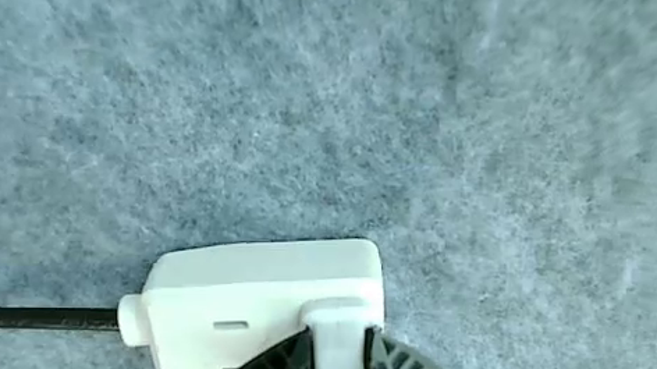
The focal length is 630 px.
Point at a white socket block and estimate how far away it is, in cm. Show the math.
Location: (213, 305)
Edge pixels: (126, 345), (377, 251)
Size in the image = sqrt((377 - 126)**2 + (345 - 251)**2) = 268 px
Physical size ~ 5.4 cm
Distance = focal length * physical size / size in the image = 630 * 5.4 / 268 = 12.7 cm
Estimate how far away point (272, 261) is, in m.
0.12
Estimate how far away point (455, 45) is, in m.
0.10
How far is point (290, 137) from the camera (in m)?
0.11
